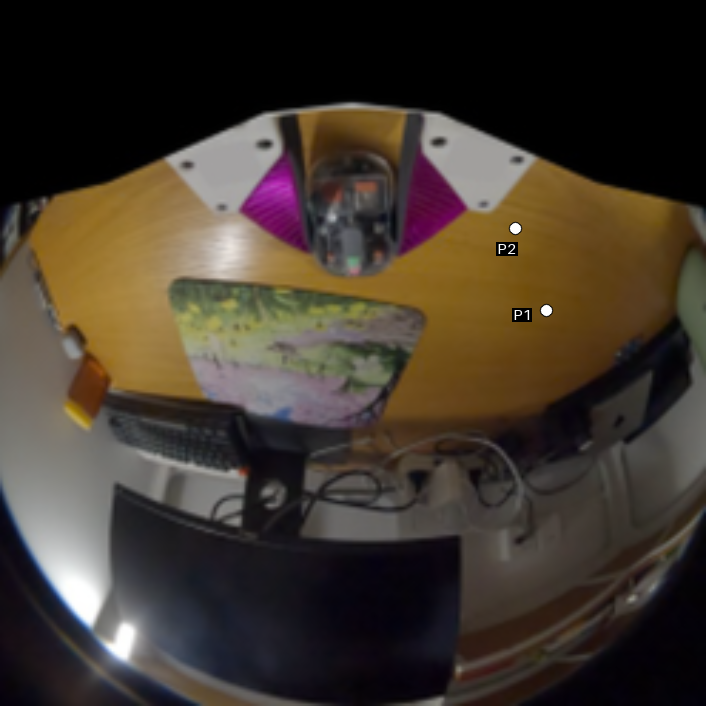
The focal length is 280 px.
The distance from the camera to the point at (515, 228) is 7.2in.
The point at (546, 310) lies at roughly 9.4in from the camera.
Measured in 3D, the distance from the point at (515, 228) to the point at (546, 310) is 4.3in.
